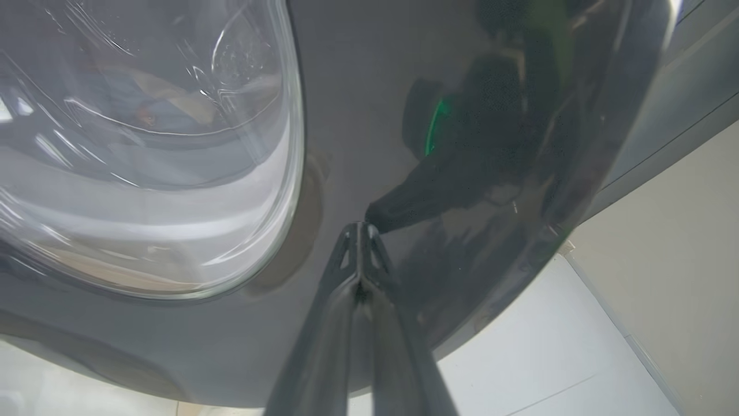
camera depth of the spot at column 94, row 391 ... 33.0 centimetres
